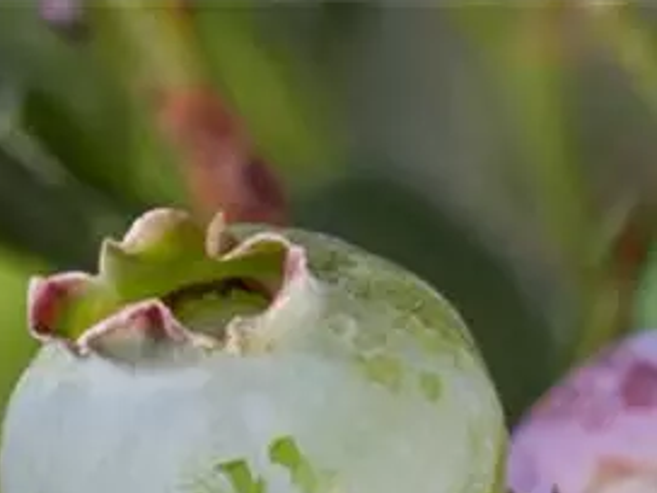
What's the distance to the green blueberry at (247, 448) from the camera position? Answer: 8.6cm
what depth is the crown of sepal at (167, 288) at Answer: 8.8cm
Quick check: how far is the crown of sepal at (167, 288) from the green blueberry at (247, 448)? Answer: 0.5cm
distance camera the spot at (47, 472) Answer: 8.8cm
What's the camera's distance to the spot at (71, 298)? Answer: 8.8cm
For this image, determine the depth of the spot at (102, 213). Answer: 12.7cm
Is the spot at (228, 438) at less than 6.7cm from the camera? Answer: no
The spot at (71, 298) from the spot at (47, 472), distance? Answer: 0.4cm
